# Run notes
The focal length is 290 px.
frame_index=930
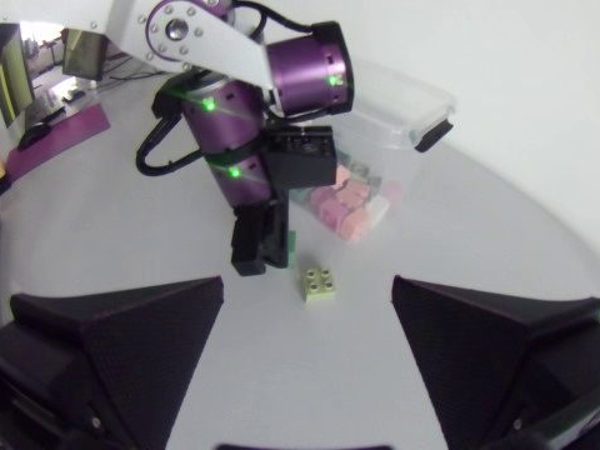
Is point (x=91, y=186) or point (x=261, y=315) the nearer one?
That's point (x=261, y=315).
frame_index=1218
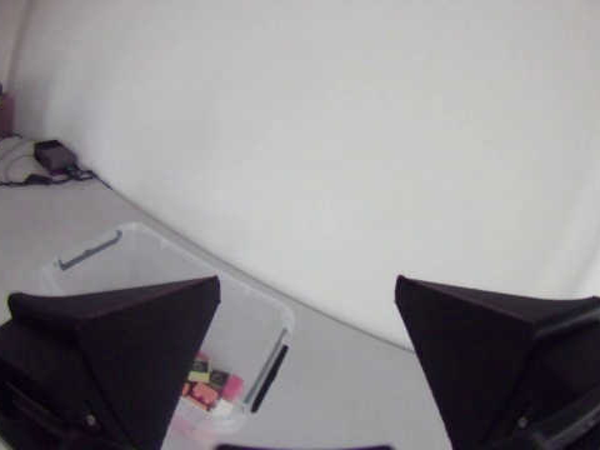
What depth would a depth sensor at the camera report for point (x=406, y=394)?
I'd estimate 46.3 cm.
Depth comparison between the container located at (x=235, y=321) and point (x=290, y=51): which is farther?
Farther: point (x=290, y=51)
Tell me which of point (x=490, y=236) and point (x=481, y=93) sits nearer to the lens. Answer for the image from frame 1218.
Point (x=481, y=93) is closer.
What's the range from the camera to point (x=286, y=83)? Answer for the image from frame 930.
I'd estimate 17.1 cm.
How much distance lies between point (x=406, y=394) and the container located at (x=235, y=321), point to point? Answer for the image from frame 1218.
I get 37.2 cm.
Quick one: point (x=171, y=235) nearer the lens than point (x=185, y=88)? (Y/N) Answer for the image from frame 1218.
N
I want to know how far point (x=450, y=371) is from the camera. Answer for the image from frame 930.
6.2 cm, roughly.
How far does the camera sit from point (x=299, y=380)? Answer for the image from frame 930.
24.0 cm.
